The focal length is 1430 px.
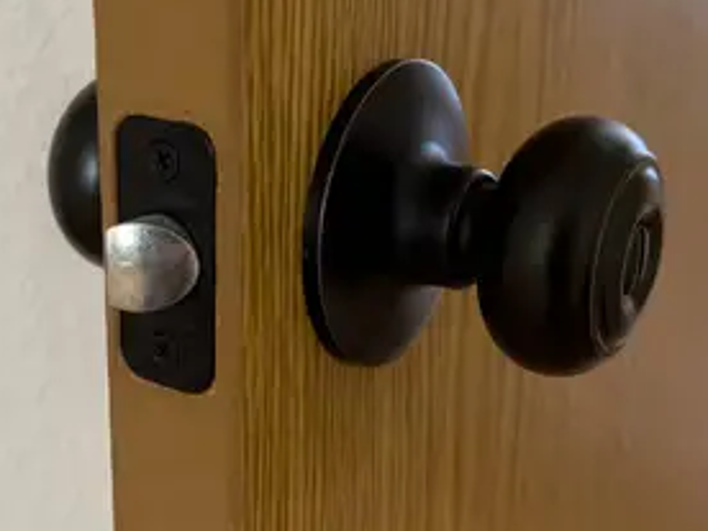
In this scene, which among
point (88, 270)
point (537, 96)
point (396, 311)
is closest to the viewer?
point (396, 311)

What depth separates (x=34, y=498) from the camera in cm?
72

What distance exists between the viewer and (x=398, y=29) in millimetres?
332

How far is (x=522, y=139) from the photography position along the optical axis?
1.31ft

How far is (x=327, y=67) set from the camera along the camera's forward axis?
0.31m

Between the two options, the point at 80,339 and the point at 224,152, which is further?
the point at 80,339

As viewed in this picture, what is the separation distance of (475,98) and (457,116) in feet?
0.06

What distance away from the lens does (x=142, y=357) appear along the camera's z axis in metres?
0.31

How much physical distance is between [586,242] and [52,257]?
39 centimetres

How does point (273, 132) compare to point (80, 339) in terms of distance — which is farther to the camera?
point (80, 339)

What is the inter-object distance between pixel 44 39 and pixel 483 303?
36 centimetres

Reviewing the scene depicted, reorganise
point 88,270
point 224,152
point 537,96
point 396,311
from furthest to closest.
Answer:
1. point 88,270
2. point 537,96
3. point 396,311
4. point 224,152

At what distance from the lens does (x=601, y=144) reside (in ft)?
1.14

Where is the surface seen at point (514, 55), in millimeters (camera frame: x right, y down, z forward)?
(42, -55, 384)

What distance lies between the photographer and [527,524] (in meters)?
0.45

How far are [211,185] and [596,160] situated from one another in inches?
4.0

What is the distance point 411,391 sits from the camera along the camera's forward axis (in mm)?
373

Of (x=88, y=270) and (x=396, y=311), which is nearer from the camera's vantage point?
(x=396, y=311)

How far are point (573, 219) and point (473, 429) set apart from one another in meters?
0.09

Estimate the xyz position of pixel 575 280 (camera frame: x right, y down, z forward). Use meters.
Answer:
(0.05, 0.00, 0.33)

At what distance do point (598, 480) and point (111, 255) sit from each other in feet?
0.85

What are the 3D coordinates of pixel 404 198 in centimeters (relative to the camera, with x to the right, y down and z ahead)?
(1, -2, 33)

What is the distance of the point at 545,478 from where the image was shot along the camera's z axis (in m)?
0.46
